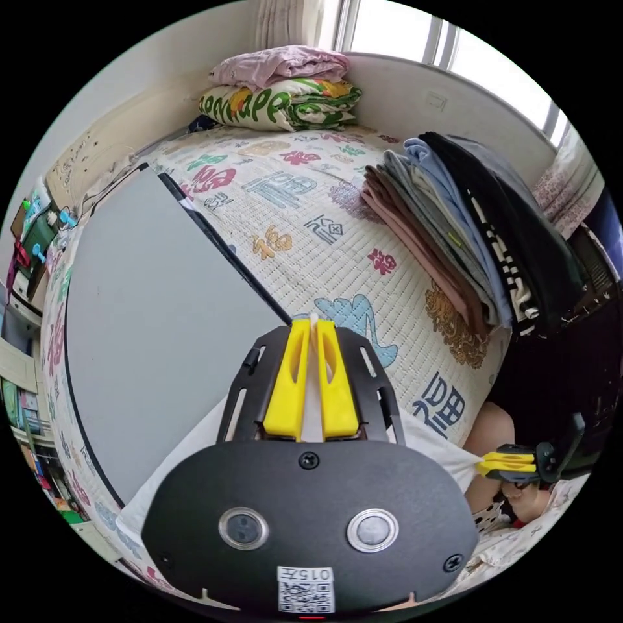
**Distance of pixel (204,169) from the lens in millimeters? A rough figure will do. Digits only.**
520

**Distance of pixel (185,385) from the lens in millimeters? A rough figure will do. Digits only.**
226

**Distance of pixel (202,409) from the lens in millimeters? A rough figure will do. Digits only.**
217

